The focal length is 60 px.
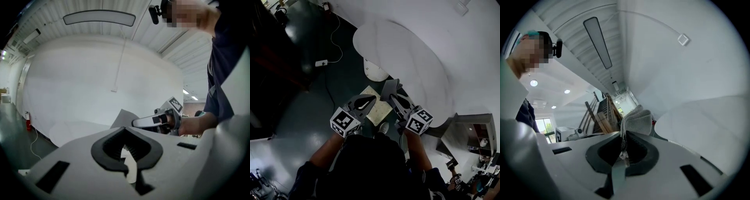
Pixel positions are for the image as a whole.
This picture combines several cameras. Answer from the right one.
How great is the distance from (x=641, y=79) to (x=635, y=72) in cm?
27.3

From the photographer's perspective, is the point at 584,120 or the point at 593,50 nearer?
the point at 593,50

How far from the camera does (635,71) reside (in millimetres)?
1528

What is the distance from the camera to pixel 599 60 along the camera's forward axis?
1.385 m

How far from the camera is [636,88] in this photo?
2.306 metres

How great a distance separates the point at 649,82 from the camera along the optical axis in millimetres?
1233

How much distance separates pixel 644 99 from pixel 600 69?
6.118 feet

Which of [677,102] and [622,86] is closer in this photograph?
[677,102]

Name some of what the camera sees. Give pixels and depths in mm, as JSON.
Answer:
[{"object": "cloth", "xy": [637, 119], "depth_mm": 118}]

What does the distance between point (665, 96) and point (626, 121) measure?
1.182 m

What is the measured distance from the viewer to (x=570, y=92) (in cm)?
249.0

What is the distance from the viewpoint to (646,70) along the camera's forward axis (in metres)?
1.076

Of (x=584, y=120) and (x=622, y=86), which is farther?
(x=622, y=86)

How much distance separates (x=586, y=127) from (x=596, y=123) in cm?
69.5

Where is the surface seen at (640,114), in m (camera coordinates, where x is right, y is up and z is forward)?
(0.034, -0.030, 0.120)

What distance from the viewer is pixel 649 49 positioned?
673 mm

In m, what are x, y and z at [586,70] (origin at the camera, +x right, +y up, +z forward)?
(-1.064, 0.849, 1.362)

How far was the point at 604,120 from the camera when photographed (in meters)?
1.089
